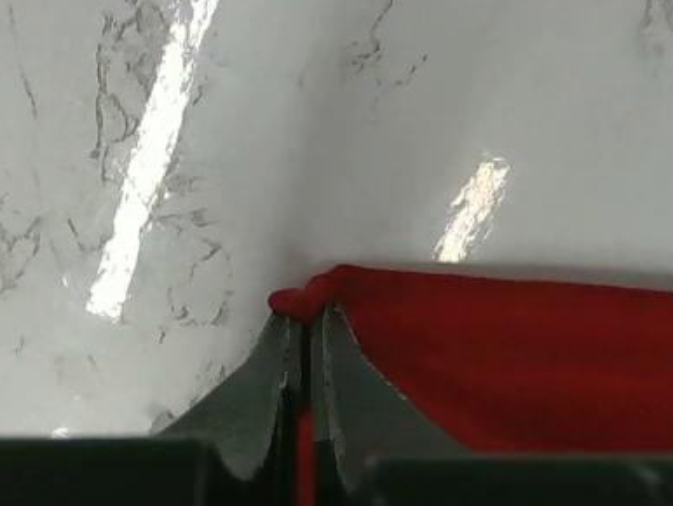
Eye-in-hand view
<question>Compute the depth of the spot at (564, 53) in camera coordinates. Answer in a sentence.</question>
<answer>I'd estimate 13.1 centimeters.</answer>
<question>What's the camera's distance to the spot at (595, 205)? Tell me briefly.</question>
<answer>Somewhere near 14.3 centimeters.</answer>
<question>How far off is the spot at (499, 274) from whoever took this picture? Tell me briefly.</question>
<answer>14.9 centimeters from the camera.</answer>
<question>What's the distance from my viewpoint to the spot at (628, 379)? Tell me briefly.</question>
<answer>Close to 15.3 centimeters.</answer>
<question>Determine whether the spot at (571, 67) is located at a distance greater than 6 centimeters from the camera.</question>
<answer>yes</answer>
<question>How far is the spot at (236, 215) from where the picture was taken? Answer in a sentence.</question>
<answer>The depth is 14.3 centimeters.</answer>
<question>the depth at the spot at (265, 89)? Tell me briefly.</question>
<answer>About 13.3 centimeters.</answer>
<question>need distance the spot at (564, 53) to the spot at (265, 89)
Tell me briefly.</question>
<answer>Best guess: 5.8 centimeters.</answer>
